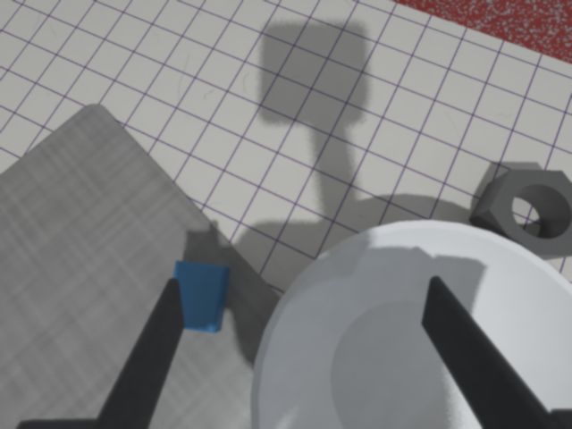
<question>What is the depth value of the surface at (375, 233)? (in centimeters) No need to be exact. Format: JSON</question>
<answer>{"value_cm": 13}</answer>
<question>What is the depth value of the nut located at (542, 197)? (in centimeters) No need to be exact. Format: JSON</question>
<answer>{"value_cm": 16}</answer>
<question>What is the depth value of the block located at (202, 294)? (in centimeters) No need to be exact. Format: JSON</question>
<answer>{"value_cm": 15}</answer>
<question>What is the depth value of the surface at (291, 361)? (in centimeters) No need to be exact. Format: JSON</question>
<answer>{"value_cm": 14}</answer>
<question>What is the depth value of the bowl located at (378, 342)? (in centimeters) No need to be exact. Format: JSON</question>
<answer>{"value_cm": 15}</answer>
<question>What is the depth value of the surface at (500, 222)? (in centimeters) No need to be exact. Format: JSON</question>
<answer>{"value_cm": 15}</answer>
